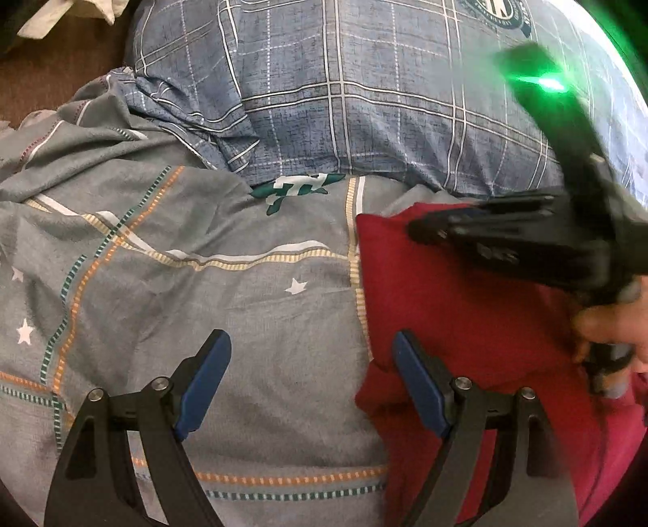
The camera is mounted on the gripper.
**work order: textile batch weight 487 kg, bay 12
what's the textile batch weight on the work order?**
the textile batch weight is 487 kg.

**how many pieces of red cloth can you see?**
one

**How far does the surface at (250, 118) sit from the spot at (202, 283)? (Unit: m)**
around 0.200 metres

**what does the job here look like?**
handling or sorting cloth items

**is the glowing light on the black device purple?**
no, it's green

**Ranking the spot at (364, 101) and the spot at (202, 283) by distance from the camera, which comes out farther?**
the spot at (364, 101)

